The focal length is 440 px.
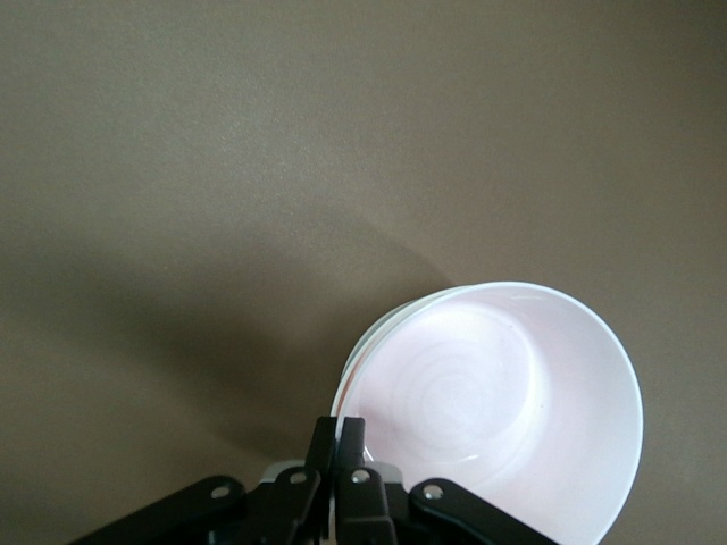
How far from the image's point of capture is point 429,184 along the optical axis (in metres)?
0.21

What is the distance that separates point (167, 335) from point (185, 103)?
0.10m

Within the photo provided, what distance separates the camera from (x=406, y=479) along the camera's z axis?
0.642 feet

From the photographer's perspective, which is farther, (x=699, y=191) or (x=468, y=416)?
(x=699, y=191)

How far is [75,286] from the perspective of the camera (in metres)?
0.18

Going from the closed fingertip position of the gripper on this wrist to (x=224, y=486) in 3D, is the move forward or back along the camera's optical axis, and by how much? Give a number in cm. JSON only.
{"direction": "back", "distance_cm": 5.4}

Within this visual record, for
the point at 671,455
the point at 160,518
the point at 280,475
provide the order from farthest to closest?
the point at 671,455 → the point at 280,475 → the point at 160,518

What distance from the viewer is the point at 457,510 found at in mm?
102

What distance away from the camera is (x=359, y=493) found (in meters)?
0.11

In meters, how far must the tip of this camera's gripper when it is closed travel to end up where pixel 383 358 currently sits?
0.04

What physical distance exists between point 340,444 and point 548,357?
100 mm

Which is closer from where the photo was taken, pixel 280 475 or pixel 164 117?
pixel 280 475

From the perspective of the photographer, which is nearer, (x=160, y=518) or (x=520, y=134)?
(x=160, y=518)

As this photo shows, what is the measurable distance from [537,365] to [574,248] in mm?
72

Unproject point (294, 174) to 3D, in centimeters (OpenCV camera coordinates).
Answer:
(-3.2, -4.5, 19.3)

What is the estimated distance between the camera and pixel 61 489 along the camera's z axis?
19.1cm

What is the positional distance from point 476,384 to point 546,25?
17.3cm

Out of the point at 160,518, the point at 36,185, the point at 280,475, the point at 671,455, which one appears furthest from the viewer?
the point at 671,455

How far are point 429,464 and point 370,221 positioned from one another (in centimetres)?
11.4

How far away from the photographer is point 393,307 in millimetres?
212

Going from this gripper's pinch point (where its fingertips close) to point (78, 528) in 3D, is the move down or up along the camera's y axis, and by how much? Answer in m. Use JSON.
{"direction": "down", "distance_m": 0.050}

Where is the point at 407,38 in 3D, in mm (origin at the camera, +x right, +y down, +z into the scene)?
(18, -107, 195)

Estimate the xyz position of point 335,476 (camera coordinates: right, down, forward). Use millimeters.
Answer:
(-9, 56, 124)

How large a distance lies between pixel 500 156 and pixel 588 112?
0.174ft

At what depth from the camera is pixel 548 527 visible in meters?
0.18

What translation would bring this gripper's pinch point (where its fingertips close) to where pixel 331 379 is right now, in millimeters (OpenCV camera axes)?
(-7, -13, 46)

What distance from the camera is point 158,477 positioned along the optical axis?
199 millimetres
